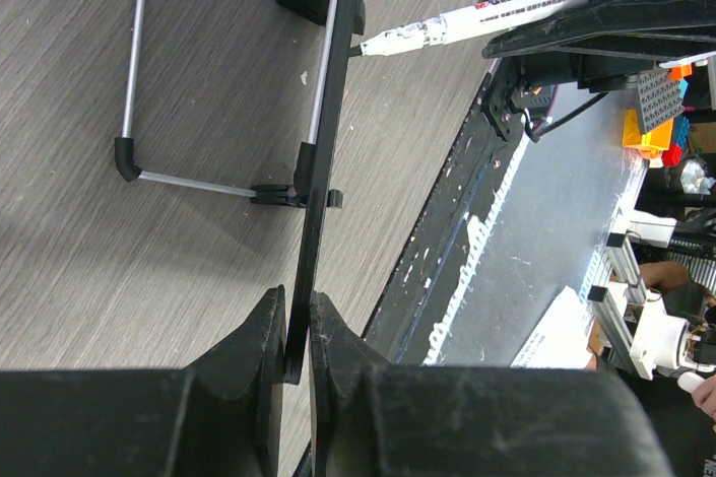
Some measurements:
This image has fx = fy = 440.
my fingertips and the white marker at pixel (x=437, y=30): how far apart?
10.3 cm away.

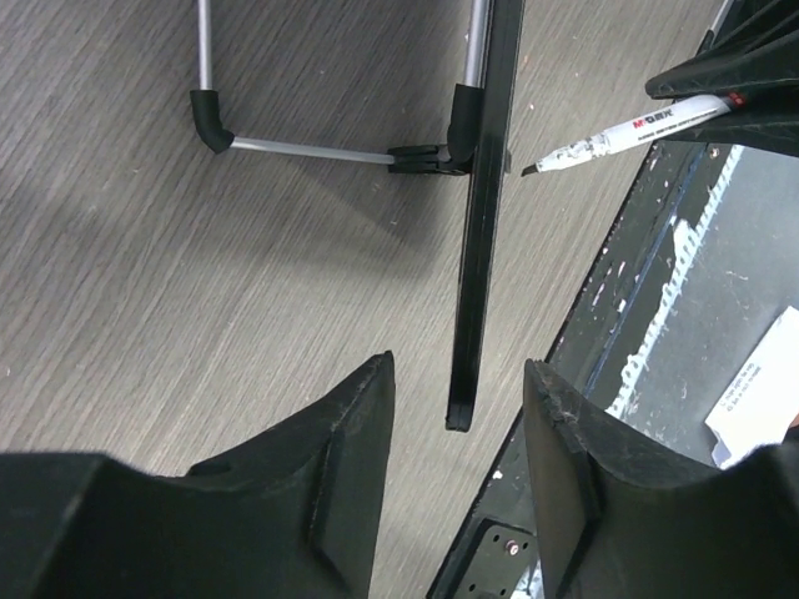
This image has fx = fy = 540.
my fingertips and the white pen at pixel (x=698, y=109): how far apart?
14.0 cm away.

